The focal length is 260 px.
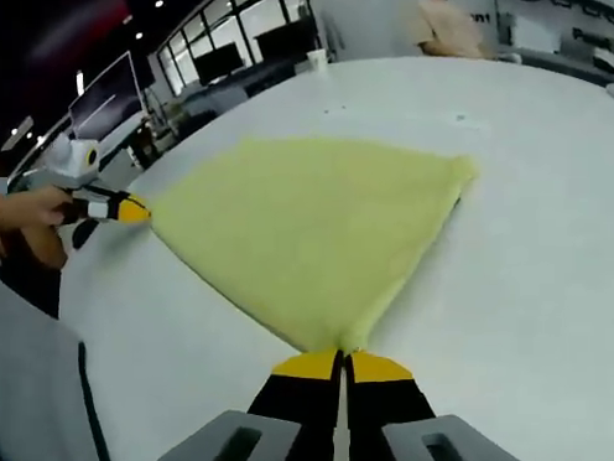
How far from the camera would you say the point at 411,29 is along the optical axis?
100.9 centimetres

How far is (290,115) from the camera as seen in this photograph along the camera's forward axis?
50.4cm

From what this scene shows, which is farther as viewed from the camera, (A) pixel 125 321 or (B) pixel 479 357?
(A) pixel 125 321

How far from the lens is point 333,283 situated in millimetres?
164

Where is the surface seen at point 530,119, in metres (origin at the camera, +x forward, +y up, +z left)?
(0.257, 0.168, -0.327)

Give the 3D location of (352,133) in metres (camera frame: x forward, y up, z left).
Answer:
(0.348, 0.138, -0.062)

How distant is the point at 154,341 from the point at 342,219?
0.640ft

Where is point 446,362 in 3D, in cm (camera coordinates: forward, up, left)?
(11.5, -7.3, -7.4)

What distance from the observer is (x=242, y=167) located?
35.4cm

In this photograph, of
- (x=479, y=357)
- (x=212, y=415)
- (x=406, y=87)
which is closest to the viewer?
(x=479, y=357)

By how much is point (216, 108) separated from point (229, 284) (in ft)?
8.38

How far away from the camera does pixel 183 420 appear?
12.9 cm

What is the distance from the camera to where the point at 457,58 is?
63.0 centimetres

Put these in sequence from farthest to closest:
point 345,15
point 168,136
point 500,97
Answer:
1. point 168,136
2. point 345,15
3. point 500,97

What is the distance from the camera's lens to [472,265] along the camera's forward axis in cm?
15.0

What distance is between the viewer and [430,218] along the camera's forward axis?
6.85 inches

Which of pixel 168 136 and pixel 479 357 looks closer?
pixel 479 357

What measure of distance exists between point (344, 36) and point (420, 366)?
8.964 ft

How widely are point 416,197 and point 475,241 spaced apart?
5.8cm

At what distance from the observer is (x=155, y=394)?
148 mm

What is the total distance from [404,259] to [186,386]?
0.578 ft

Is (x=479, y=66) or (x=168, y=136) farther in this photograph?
(x=168, y=136)

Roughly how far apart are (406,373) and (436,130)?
0.31 meters
